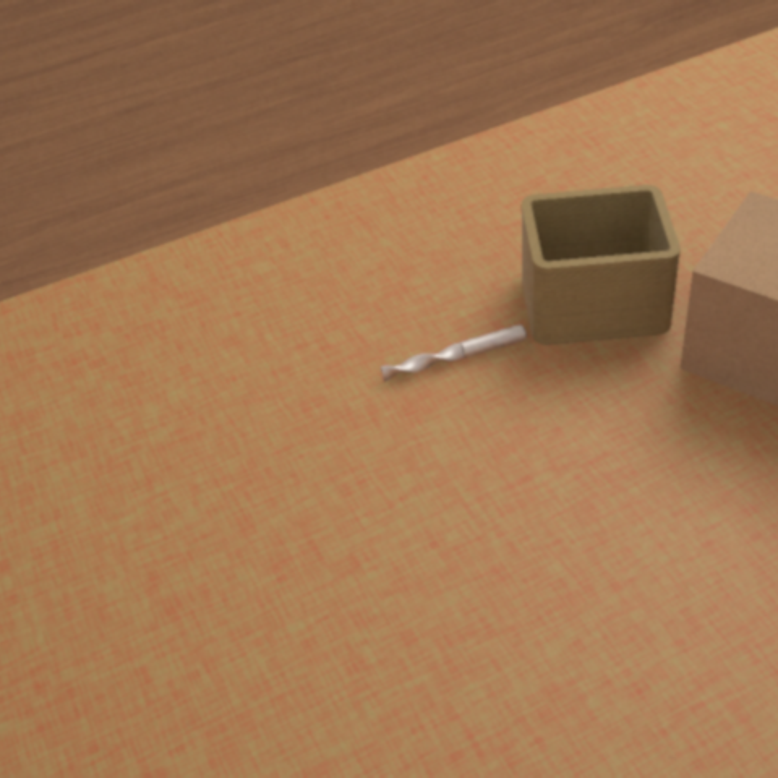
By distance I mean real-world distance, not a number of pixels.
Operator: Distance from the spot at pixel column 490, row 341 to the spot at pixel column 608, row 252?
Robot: Roughly 12 centimeters.
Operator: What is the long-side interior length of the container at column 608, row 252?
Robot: Roughly 9 centimeters.
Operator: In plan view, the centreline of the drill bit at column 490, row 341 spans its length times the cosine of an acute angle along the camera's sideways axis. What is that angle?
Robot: Roughly 19°.
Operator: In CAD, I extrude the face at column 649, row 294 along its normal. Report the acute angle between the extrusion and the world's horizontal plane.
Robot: Roughly 0°.
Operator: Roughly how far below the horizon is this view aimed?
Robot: Roughly 46°.
